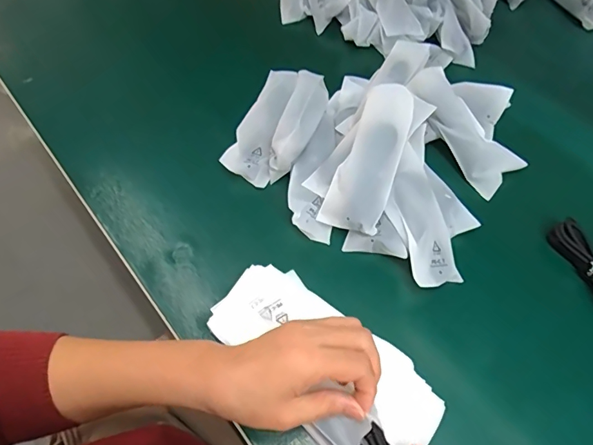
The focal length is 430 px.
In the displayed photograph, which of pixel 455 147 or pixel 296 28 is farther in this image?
pixel 296 28

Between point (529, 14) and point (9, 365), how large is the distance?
756mm

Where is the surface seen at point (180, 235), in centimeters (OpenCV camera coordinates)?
(-12.0, 1.3, 45.1)

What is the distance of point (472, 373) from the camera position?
0.390 m

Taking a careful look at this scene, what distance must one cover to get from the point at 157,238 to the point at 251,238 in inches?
3.80

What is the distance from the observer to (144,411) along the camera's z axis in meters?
0.417

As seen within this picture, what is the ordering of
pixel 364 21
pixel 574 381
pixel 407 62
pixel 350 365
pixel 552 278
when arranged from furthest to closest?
1. pixel 364 21
2. pixel 407 62
3. pixel 552 278
4. pixel 574 381
5. pixel 350 365

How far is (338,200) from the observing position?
0.432 metres

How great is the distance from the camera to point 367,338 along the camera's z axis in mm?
318

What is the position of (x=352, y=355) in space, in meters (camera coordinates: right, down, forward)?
(0.039, 0.092, 0.299)

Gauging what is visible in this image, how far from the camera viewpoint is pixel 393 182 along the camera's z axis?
1.411ft

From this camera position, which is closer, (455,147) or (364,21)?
(455,147)

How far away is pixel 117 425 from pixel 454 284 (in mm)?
354

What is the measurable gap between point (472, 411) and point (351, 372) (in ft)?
0.487

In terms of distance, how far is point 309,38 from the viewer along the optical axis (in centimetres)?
62.6

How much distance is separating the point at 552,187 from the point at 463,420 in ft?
0.880

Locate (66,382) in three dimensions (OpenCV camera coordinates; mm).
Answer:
(-162, 113, 305)

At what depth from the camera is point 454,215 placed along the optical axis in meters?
0.439

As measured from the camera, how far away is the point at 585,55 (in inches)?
23.83

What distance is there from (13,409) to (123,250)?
0.551 ft

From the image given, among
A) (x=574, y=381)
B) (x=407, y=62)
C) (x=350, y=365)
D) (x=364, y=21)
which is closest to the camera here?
(x=350, y=365)

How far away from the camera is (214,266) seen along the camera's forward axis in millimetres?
435
